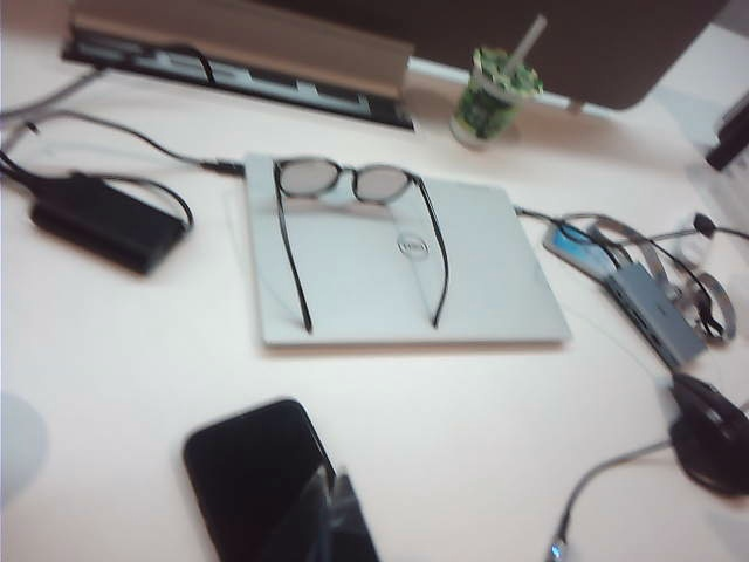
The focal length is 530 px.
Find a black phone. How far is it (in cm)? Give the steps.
Location: (263, 480)
Opposite edges: (199, 506), (325, 456)
Apparent size = √((325 - 199)² + (506 - 456)²) = 136 px
Actual size ≈ 8.0 cm
Depth = focal length · actual size / apparent size = 530 · 8.0 / 136 = 31.2 cm
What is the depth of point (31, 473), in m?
0.291
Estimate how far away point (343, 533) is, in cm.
8.1
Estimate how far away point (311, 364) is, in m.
0.398
